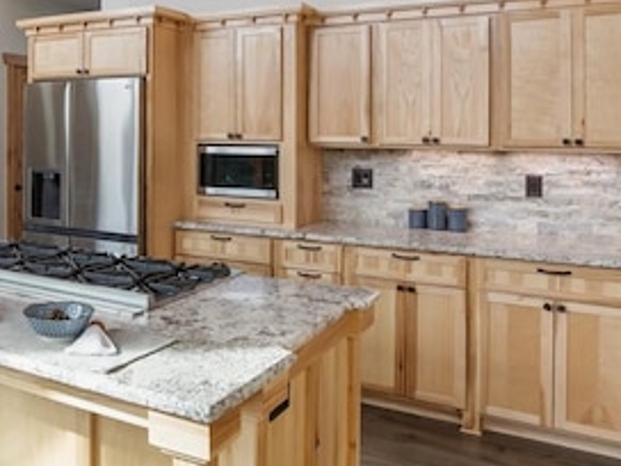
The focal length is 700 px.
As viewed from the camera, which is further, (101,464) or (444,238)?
(444,238)

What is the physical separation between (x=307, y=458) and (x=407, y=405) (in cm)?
187

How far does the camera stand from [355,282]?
3986 millimetres

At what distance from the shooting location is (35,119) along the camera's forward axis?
179 inches

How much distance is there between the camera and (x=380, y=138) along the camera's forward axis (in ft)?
13.8

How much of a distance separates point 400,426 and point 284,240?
1.12 meters

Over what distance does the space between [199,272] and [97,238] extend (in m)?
2.03

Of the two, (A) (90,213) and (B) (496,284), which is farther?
(A) (90,213)

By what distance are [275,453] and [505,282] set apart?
2.01 m

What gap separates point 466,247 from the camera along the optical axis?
12.4 feet

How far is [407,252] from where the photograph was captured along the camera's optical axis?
3.84 metres

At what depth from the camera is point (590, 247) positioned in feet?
12.6

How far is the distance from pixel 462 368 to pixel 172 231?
182 cm

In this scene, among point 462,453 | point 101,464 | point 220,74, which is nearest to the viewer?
point 101,464

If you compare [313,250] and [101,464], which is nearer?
[101,464]

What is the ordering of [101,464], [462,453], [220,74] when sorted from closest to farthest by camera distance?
[101,464] < [462,453] < [220,74]

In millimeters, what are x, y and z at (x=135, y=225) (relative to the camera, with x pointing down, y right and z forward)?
(-45, -1089, 4270)

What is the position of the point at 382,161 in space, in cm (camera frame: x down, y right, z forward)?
(-46, 41, 453)

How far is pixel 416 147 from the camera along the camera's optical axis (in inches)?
165

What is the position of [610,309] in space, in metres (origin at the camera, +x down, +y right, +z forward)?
(0.32, 1.28, 3.58)

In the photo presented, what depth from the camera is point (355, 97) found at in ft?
13.8

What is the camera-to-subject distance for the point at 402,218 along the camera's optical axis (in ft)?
14.8

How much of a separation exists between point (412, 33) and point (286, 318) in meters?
2.41
